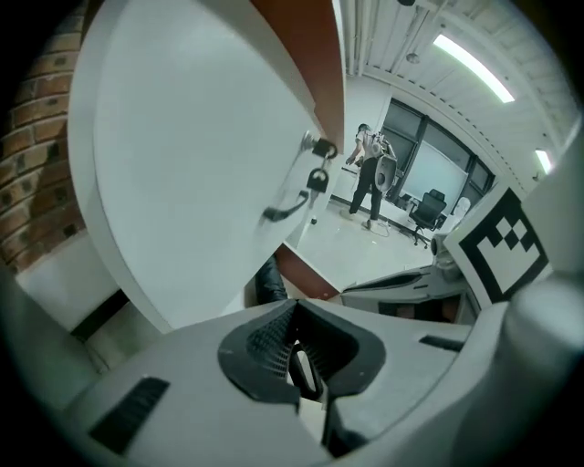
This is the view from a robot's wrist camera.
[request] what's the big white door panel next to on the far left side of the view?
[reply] a brick wall
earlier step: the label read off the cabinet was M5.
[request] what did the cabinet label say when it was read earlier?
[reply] the cabinet label said M5.
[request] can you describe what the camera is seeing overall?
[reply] it's a fisheye view over a gripper, with a big white door-like panel with metal hardware close up on the left and a brick wall beyond it. on the right there's a black and white square marker, and behind it a bright room with a person standing, a black office chair and large windows. lit strip lights run along the white ceiling.
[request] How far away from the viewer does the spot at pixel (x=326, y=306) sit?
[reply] roughly 92 mm
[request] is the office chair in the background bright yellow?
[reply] no, the office chair is black.
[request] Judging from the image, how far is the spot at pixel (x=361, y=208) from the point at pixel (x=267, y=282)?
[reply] roughly 2846 mm
